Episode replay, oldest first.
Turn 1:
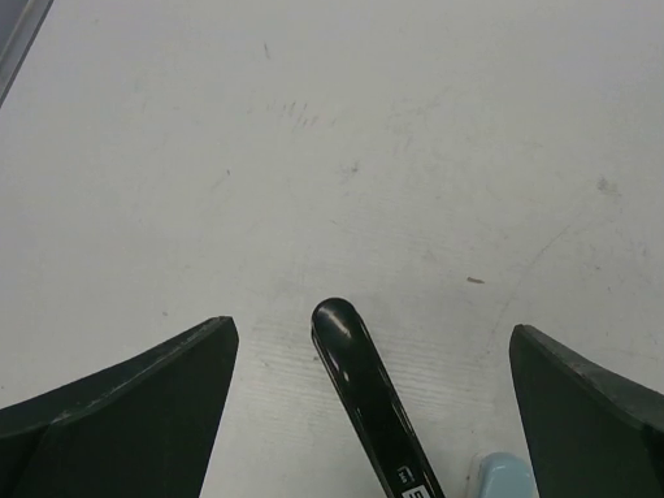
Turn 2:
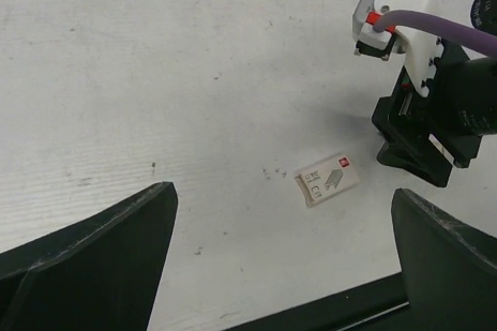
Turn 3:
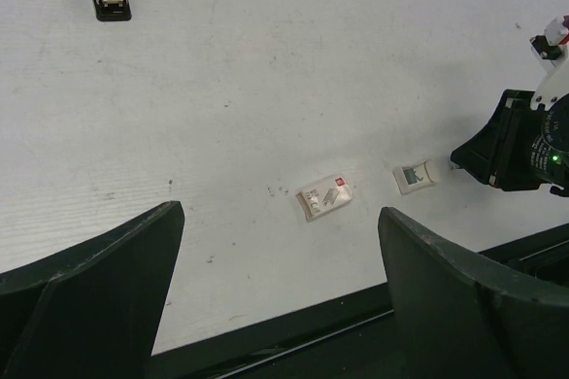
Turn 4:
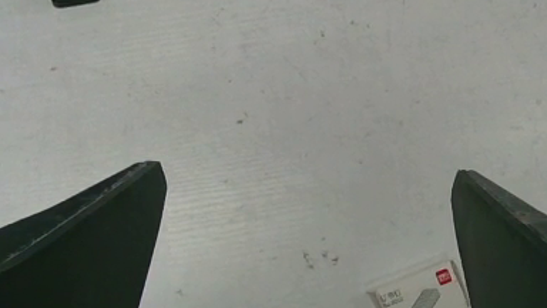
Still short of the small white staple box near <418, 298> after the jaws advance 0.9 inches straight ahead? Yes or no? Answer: yes
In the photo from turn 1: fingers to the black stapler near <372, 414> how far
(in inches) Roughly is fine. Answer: about 6 inches
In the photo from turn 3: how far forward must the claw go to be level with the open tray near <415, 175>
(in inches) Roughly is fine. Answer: about 8 inches
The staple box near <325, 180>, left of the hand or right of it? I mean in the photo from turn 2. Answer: right
